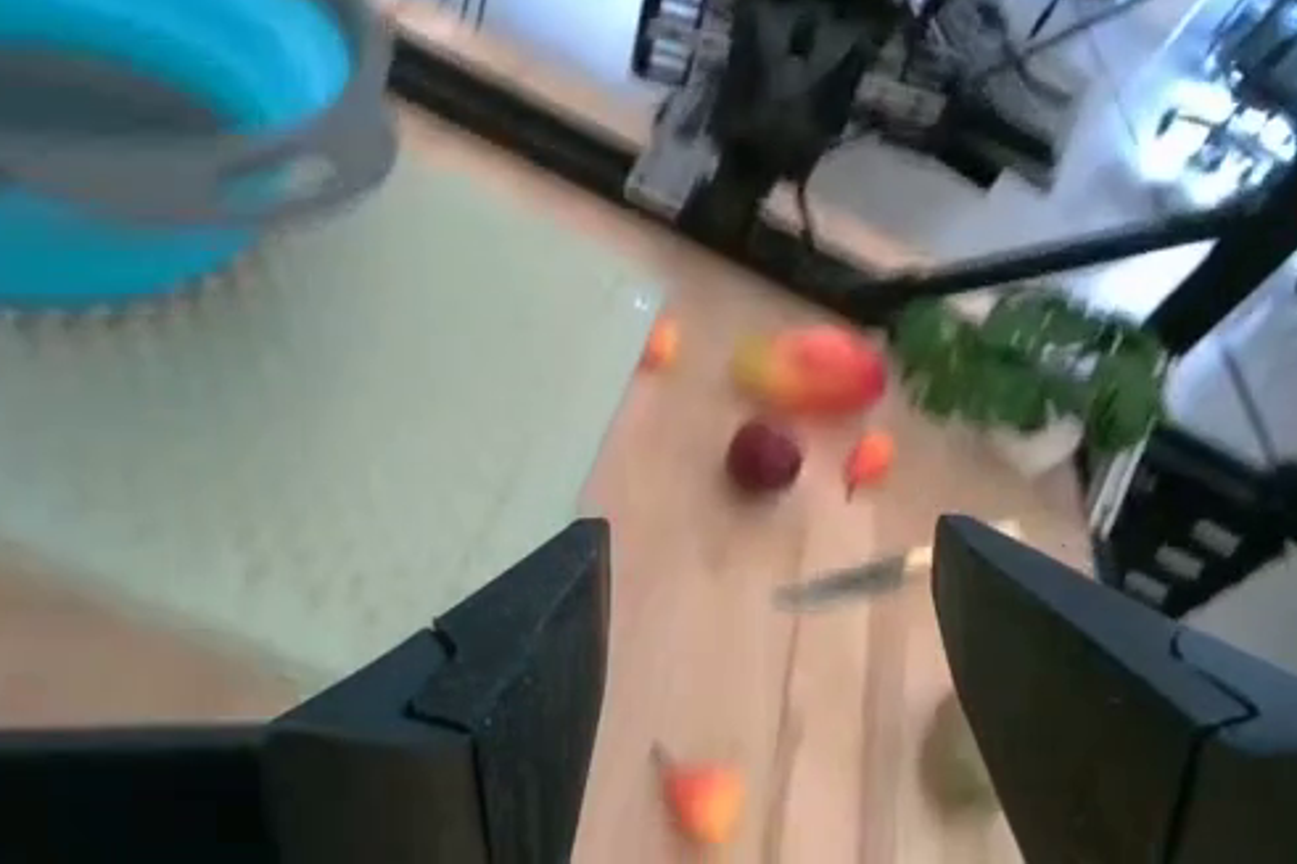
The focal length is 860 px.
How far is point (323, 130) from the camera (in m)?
0.236
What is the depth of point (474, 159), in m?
0.676
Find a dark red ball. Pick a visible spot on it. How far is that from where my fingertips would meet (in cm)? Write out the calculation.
Where the fingertips would meet: at (767, 547), depth ≈ 11.0 cm
Dark red ball: at (767, 455), depth ≈ 52.4 cm
Forward = object depth − fingertip depth = 52.4 − 11.0 = 41.4 cm
Right of the fingertips ≈ 3.8 cm
Down from the fingertips ≈ 1.6 cm
Total distance = √(forward² + right² + down²) = √(41.4² + 3.8² + 1.6²) = 41.6 cm
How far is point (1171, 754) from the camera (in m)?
0.061
